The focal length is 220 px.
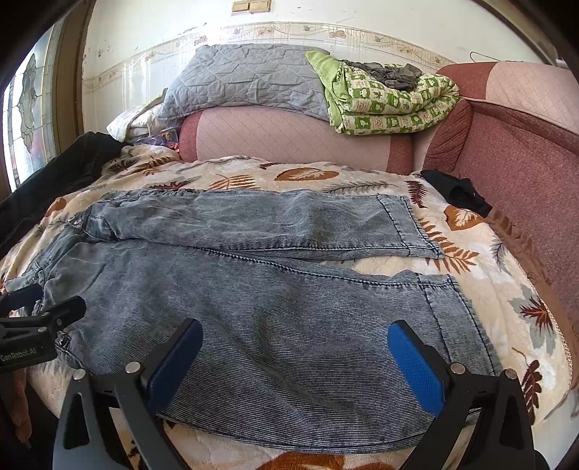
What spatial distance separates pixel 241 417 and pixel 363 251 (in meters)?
0.216

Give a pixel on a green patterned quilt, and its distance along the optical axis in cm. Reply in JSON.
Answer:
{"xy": [391, 101], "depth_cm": 44.2}

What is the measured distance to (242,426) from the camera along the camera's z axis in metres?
0.106

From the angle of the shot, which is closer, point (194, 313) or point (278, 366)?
point (278, 366)

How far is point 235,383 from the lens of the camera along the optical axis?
12.8cm

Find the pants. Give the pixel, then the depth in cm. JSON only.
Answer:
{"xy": [282, 289], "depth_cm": 20.3}

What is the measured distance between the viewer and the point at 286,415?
0.373 feet

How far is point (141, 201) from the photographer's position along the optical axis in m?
0.264

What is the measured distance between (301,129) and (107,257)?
587 millimetres

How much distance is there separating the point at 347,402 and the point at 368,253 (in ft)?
0.575

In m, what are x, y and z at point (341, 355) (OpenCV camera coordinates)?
(0.037, 0.077, 0.152)

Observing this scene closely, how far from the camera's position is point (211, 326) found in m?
0.163

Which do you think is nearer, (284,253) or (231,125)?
(284,253)

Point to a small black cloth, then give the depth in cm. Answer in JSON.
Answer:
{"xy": [456, 192], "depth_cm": 42.4}

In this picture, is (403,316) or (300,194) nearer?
(403,316)

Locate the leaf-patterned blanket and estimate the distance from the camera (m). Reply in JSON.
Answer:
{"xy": [470, 224], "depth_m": 0.348}

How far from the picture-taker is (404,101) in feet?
1.452

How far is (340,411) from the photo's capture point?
0.117m

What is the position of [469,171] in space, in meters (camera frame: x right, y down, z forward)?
(0.578, -0.270, 0.520)

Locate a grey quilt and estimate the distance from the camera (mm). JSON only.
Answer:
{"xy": [250, 80], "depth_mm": 506}

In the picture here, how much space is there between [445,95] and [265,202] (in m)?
0.685

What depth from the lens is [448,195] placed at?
1.421 ft
